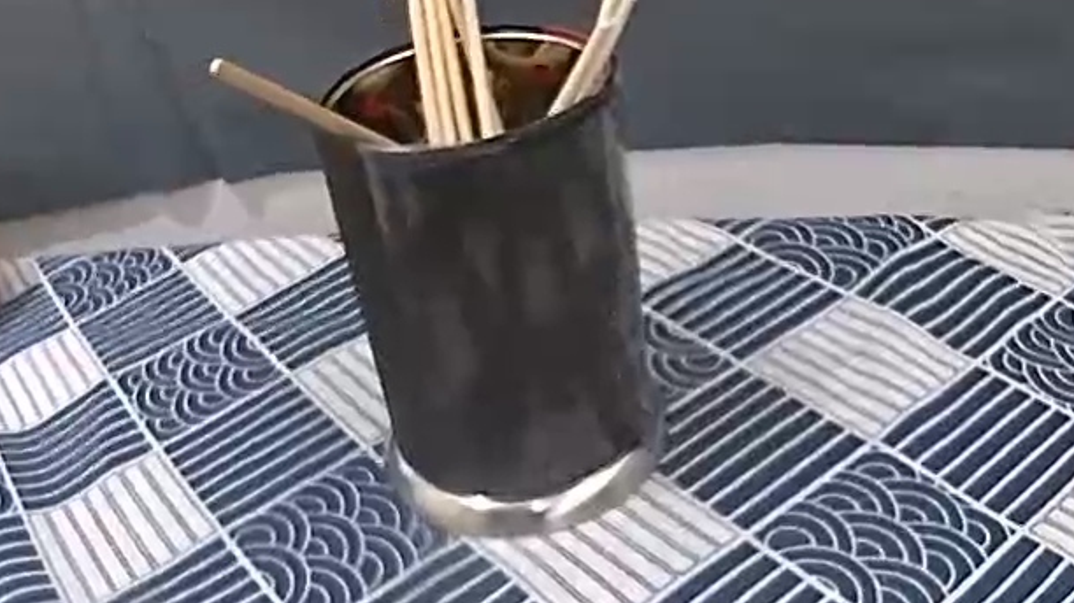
Query: Guess how far the dark cylindrical holder is from the lens. I need it in cm. No need to be exact. Write numbers in words.
Result: Thirty-four centimetres
Query: Looking at the dark cylindrical holder, how wide is it in cm? No need to be exact. Write numbers in words.
Result: Ten centimetres
